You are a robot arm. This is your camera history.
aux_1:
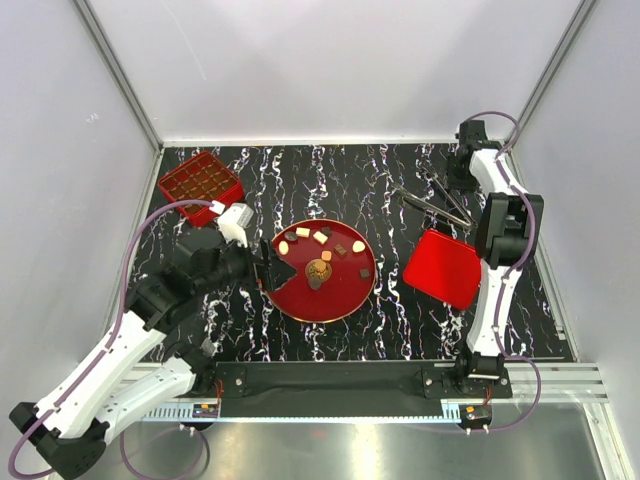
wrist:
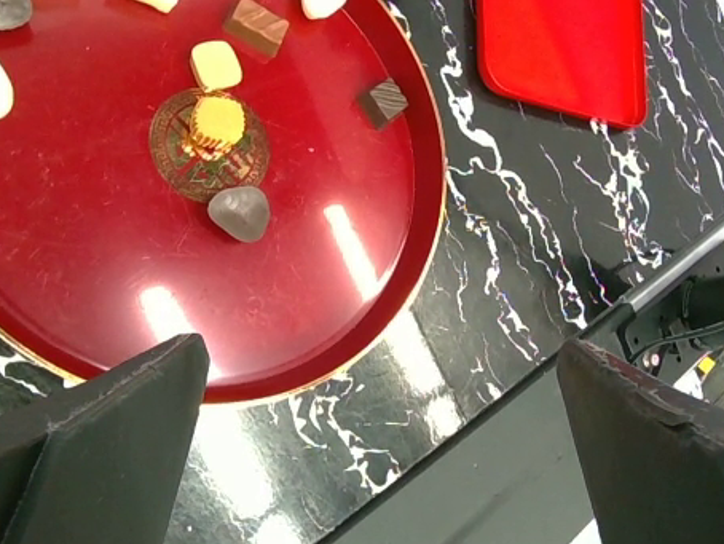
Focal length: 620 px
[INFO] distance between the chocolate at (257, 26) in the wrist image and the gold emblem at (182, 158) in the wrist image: 94 millimeters
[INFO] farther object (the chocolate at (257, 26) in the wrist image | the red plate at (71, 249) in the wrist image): The chocolate
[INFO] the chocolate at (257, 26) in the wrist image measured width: 32 millimeters
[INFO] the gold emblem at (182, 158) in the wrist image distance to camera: 355 millimeters
